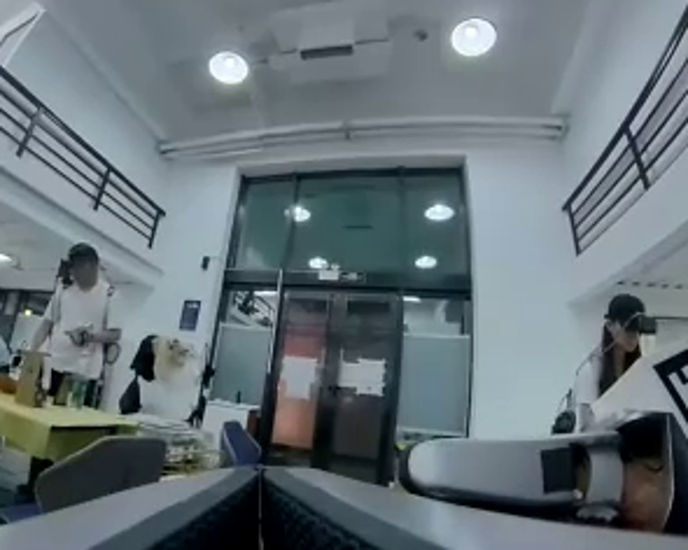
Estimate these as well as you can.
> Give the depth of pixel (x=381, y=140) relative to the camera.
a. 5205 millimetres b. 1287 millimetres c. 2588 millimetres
a
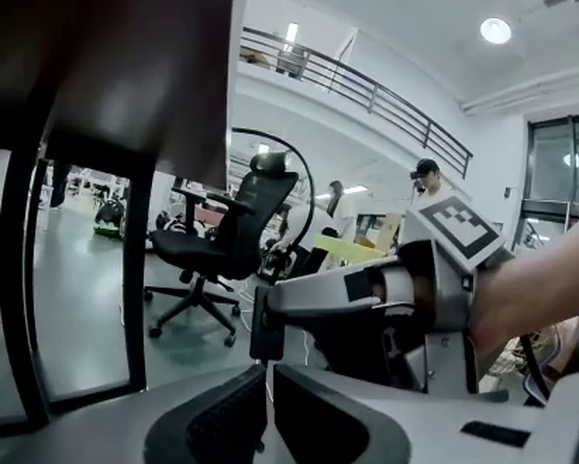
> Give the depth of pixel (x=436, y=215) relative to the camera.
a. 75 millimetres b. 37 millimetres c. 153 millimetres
c
